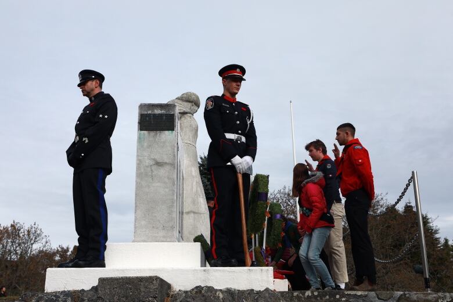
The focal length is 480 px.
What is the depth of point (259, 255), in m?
7.922
